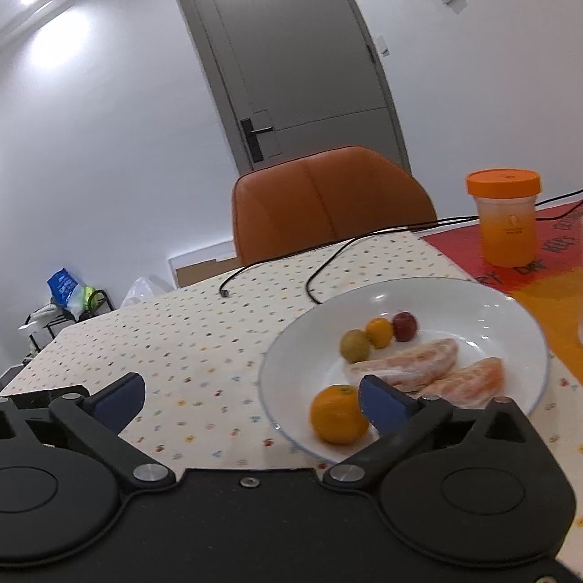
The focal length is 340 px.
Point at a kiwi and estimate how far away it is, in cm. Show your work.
Location: (353, 345)
Endpoints: (339, 346), (370, 346)
Span in pixels = 370 - 339 = 31 px
True span ≈ 2.4 cm
Distance from the camera = focal length · true span / span in pixels = 340 · 2.4 / 31 = 26.3 cm
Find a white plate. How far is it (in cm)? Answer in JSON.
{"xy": [488, 324], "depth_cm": 21.3}
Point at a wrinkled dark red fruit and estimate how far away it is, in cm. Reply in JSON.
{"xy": [403, 322], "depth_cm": 25.4}
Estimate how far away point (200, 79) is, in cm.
142.0
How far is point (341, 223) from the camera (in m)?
0.709
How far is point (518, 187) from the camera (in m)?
0.258
